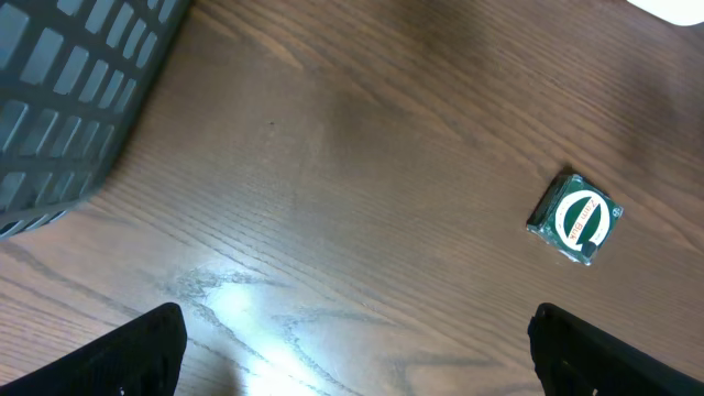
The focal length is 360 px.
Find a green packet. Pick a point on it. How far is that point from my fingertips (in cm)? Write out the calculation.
Where the fingertips would meet: pixel (350, 325), depth ~ 9.5 cm
Green packet: pixel (575, 216), depth ~ 32.6 cm
Forward = object depth - fingertip depth = 32.6 - 9.5 = 23.1 cm
Right of the fingertips ~ 20.5 cm
Down from the fingertips ~ -1.8 cm
Distance = sqrt(forward**2 + right**2 + down**2) = sqrt(23.1**2 + 20.5**2 + (-1.8)**2) = 30.9 cm
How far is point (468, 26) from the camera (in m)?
0.332
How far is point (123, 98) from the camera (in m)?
0.249
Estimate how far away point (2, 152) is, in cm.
16.6
